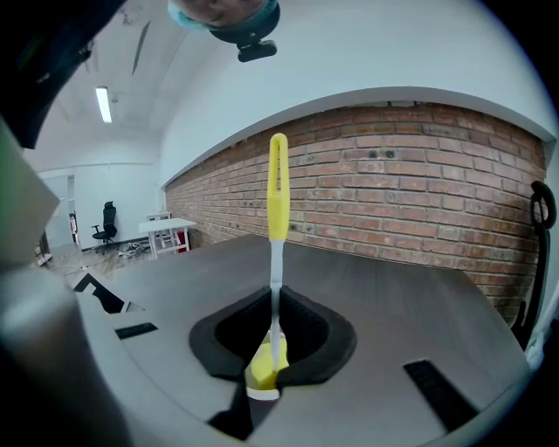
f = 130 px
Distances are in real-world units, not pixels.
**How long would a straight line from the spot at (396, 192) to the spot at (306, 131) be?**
20.1 inches

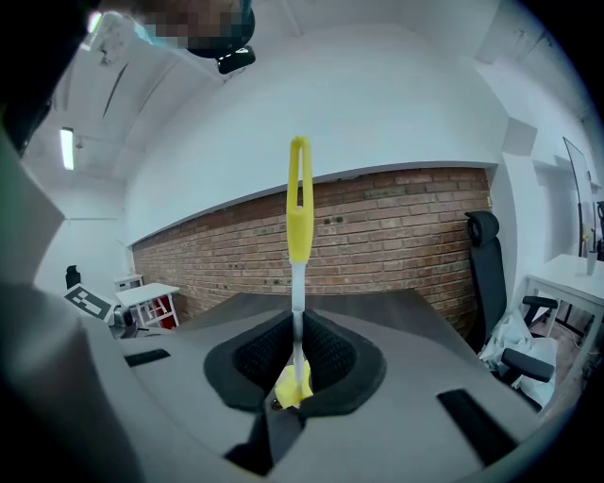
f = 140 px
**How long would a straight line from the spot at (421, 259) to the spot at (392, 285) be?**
8.6 inches

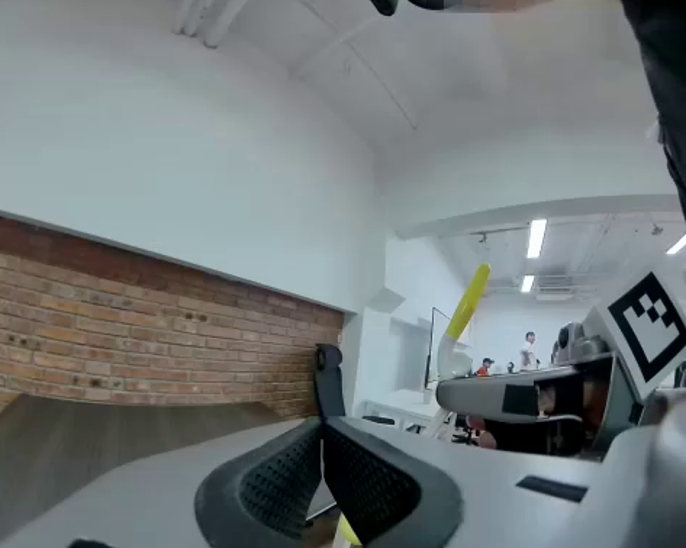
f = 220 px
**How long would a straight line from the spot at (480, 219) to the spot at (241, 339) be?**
70.4 inches

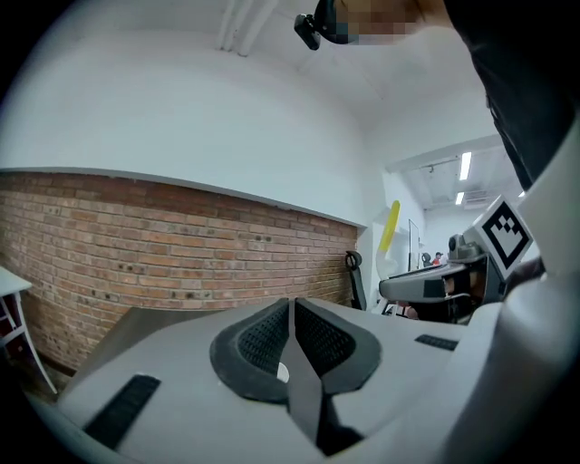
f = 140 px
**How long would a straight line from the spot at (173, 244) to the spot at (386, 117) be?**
98.2 inches

